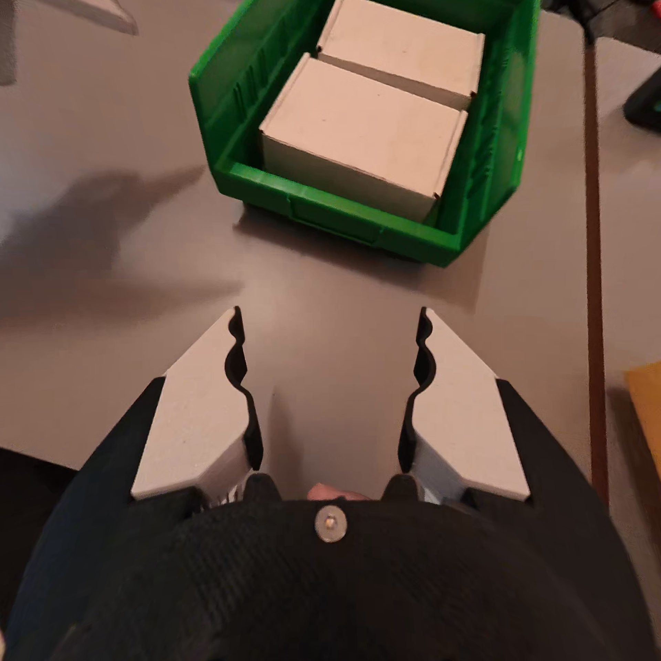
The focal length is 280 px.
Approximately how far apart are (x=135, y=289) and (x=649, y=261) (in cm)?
51.6

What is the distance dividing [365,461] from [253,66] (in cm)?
31.6

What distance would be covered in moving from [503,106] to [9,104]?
1.493ft

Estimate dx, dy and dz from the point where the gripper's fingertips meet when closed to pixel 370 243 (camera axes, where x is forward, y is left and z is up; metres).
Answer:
(0.080, -0.033, 0.058)

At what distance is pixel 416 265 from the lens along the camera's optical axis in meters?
0.266

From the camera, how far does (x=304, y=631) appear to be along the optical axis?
0.039 meters

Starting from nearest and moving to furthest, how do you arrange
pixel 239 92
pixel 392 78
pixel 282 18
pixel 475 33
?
pixel 239 92
pixel 282 18
pixel 392 78
pixel 475 33

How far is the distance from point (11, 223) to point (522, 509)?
1.231 feet

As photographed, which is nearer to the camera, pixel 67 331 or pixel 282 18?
pixel 67 331

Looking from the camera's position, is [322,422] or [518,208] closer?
[322,422]

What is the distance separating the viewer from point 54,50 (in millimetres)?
297

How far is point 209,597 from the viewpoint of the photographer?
0.136 feet

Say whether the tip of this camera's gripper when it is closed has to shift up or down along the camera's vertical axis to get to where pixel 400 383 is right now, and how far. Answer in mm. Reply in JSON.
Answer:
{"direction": "down", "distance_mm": 58}

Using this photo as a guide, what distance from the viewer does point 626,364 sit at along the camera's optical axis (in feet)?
0.851

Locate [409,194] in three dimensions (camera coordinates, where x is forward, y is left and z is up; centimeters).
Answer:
(22.3, -6.4, 10.9)

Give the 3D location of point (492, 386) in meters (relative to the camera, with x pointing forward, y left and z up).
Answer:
(0.084, -0.049, -0.017)

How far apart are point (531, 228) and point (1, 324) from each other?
481mm

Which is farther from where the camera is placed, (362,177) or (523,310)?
(523,310)

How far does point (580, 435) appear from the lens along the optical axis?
232 millimetres

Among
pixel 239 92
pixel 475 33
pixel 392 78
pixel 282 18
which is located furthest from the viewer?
pixel 475 33

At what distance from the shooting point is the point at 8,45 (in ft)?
0.390

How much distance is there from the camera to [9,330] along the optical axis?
0.207m

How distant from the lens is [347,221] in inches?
8.61

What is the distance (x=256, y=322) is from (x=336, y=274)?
83 millimetres

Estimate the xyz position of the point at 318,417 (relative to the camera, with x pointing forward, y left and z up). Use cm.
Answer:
(21.3, 0.9, -6.7)

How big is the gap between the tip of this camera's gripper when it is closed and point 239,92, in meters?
0.187

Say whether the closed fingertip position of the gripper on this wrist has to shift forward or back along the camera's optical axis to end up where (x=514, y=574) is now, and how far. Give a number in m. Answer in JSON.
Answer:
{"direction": "back", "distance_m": 0.109}
